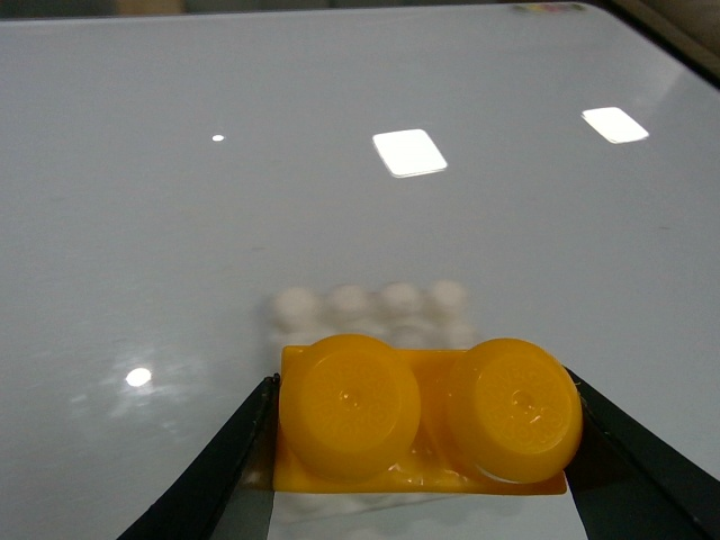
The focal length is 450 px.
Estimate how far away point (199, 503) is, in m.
0.065
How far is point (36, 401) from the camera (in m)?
0.234
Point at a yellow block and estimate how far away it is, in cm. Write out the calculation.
Pixel: (380, 419)
Edge pixels: (279, 413), (580, 416)
Size in the image = sqrt((580 - 279)^2 + (416 - 413)^2) = 301 px
True size ≈ 5.5 cm
Distance = focal length * true size / size in the image = 450 * 5.5 / 301 = 8.2 cm
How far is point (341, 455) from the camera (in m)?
0.077
